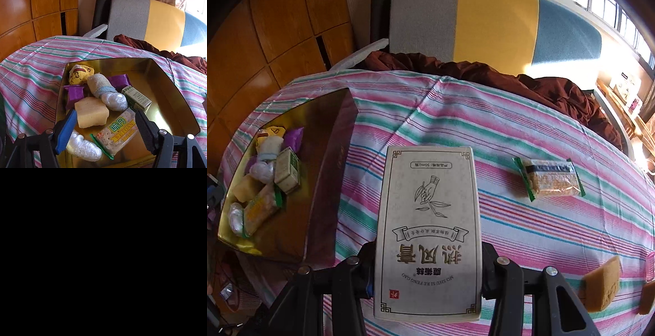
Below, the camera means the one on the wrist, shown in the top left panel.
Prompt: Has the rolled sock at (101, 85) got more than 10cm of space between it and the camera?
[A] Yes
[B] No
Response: [A] Yes

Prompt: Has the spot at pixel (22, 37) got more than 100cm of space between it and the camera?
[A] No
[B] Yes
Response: [A] No

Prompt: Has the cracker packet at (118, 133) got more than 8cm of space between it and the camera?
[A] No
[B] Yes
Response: [B] Yes

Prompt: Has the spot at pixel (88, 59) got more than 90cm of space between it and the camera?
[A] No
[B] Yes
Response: [A] No

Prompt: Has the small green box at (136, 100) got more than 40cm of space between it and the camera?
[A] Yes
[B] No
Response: [B] No

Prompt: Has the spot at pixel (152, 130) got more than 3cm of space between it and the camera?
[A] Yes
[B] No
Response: [A] Yes

